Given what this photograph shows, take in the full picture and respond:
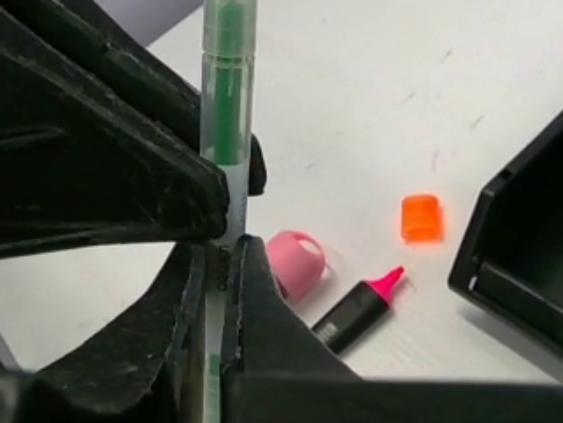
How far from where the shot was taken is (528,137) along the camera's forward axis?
1.686 feet

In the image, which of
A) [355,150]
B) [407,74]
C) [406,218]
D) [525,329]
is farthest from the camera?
[407,74]

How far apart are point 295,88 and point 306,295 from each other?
0.726 ft

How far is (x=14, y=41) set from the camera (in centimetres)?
13.0

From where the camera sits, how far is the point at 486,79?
561 mm

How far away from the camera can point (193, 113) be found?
0.465 ft

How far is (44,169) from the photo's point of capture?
0.139 meters

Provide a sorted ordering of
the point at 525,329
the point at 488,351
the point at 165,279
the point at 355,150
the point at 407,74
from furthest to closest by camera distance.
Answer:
the point at 407,74, the point at 355,150, the point at 488,351, the point at 525,329, the point at 165,279

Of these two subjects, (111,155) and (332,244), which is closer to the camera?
(111,155)

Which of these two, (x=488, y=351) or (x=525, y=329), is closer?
(x=525, y=329)

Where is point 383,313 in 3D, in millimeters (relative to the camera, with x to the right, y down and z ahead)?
(65, 65, 453)

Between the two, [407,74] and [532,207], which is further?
[407,74]

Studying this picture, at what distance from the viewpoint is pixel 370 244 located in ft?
1.624

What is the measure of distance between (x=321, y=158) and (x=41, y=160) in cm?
43.1

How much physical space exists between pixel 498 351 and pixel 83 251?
33.8cm

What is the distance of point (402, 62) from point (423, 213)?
0.179 metres

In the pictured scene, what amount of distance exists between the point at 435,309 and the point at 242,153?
34.0 cm

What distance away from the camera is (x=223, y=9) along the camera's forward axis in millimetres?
122

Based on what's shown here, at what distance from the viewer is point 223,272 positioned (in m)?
0.119

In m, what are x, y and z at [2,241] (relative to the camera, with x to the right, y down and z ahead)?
(-0.060, 0.006, 0.146)

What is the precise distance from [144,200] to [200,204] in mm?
12

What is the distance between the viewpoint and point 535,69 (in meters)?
0.554

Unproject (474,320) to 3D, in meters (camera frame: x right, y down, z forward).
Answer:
(0.119, 0.067, 0.438)
